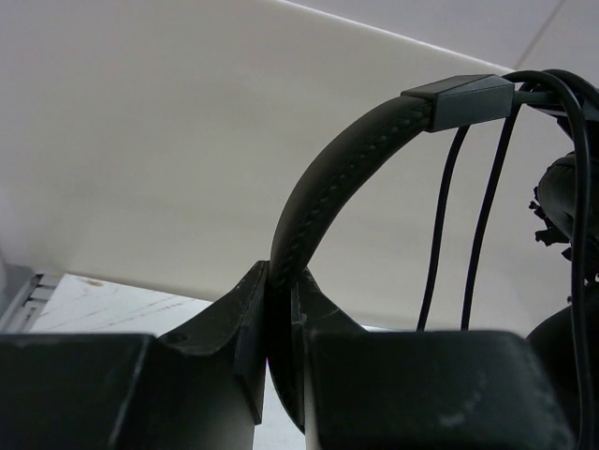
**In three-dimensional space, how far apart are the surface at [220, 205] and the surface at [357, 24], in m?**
about 0.311 m

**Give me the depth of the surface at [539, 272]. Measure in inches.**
about 26.4 in

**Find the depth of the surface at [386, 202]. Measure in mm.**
about 551 mm

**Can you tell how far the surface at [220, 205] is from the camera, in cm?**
about 56.0 cm

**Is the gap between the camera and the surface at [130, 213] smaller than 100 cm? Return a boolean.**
true

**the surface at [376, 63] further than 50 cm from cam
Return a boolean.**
false

